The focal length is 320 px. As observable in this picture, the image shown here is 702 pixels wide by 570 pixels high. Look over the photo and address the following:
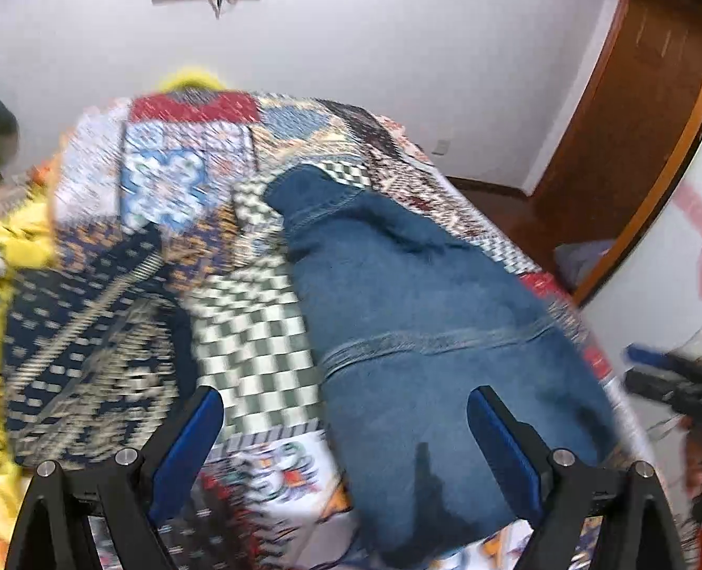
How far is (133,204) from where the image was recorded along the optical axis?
36.4 centimetres

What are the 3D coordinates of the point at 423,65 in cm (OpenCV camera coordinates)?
(33.8, -101.8, 121.4)

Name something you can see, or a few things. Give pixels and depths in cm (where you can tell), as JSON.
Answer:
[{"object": "blue denim jacket", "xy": [428, 342]}, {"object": "door", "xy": [629, 110]}, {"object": "patchwork bedspread", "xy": [250, 324], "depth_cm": 25.5}]

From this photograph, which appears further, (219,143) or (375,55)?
(375,55)

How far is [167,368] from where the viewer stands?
22.6 cm

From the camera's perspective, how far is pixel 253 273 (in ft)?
1.02

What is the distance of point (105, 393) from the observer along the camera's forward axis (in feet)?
0.65

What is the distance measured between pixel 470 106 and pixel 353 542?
1.83m

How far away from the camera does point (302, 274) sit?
26.4cm

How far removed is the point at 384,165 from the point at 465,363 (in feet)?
1.42

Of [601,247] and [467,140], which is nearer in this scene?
[601,247]

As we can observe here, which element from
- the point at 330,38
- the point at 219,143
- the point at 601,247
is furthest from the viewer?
the point at 601,247

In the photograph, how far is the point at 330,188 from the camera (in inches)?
11.50

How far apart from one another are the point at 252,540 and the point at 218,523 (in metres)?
0.03

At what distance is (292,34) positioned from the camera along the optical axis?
0.96m

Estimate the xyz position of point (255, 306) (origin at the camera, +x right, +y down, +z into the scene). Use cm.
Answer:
(-8.2, 1.8, 26.8)

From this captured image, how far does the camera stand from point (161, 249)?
351mm

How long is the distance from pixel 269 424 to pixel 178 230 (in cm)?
31.4
